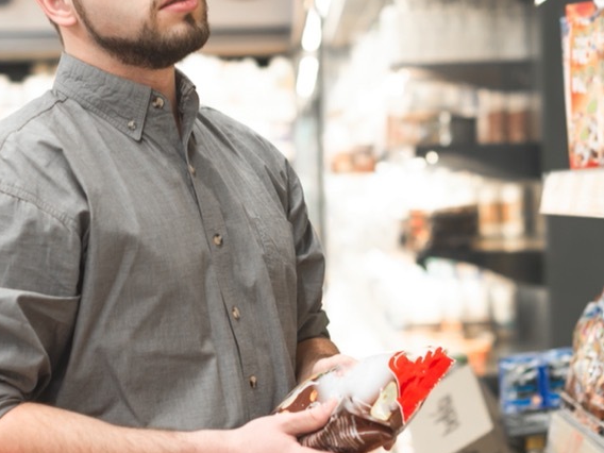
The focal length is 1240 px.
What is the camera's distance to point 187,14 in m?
1.96

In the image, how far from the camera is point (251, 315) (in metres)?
1.97

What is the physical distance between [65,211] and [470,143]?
8.32ft

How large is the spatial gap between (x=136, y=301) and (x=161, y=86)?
40 centimetres

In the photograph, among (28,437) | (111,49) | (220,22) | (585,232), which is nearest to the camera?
(28,437)

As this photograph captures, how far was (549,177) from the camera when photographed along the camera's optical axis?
2219 mm

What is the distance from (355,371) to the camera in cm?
173

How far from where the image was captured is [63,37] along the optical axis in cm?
207

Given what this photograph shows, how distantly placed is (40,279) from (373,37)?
3163mm

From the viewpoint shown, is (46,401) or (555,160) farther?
(555,160)

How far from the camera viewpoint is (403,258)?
4.43m

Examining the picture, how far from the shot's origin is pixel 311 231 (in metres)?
2.30

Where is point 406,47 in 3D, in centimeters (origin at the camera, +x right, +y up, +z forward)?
(38, 64, 442)

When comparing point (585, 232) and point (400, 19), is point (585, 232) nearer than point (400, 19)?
Yes

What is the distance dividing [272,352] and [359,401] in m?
0.37

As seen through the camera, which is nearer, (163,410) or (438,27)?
(163,410)

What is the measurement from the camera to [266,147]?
2340mm

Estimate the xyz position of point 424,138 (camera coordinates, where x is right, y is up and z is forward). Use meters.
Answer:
(0.43, 0.31, 4.33)

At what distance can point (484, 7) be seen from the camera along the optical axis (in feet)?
13.5

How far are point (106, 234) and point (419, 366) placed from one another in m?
0.49

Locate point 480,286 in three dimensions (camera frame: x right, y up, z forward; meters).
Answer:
(0.61, -0.21, 4.27)

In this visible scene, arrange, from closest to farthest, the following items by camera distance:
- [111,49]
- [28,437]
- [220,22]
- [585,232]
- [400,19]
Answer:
1. [28,437]
2. [111,49]
3. [585,232]
4. [400,19]
5. [220,22]

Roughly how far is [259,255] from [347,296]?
9.38ft
